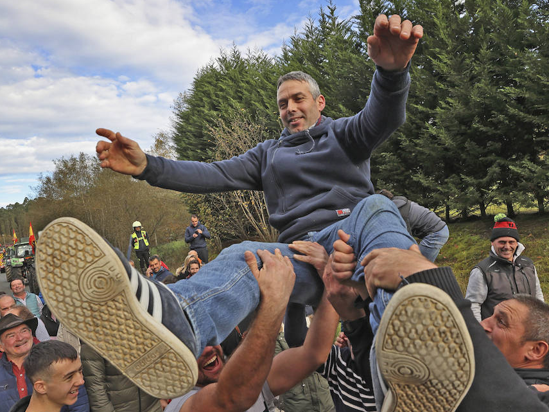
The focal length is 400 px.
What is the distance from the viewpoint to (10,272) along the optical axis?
1807cm

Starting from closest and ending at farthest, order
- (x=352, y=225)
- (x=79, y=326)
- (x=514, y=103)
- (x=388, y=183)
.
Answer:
(x=79, y=326) < (x=352, y=225) < (x=514, y=103) < (x=388, y=183)

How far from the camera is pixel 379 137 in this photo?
206cm

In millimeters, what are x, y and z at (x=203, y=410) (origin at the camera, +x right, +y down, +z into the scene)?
(-297, 861, 1689)

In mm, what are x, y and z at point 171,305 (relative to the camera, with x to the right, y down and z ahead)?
(-351, 340, 1374)

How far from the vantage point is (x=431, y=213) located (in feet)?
14.8

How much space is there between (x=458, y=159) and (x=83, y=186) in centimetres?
2472

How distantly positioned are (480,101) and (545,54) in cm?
152

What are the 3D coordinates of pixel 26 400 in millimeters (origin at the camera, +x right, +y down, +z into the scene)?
(-1501, 1183, 2477)

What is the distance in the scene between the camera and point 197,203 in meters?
19.7

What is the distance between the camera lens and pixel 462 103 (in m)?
9.53

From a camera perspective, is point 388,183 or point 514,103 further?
point 388,183

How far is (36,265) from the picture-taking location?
127 centimetres

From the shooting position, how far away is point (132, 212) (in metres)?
24.8

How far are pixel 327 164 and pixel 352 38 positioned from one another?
39.5 feet

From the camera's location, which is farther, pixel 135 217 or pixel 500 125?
pixel 135 217

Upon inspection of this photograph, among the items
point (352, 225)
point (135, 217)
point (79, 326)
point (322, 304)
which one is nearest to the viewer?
point (79, 326)

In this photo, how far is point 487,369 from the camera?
2.96 feet

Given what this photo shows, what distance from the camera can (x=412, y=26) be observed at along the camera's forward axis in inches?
68.8

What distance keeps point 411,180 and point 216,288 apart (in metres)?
10.4

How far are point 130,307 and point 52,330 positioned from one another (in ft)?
17.8

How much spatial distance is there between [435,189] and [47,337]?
30.1ft

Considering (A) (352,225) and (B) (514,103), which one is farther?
(B) (514,103)
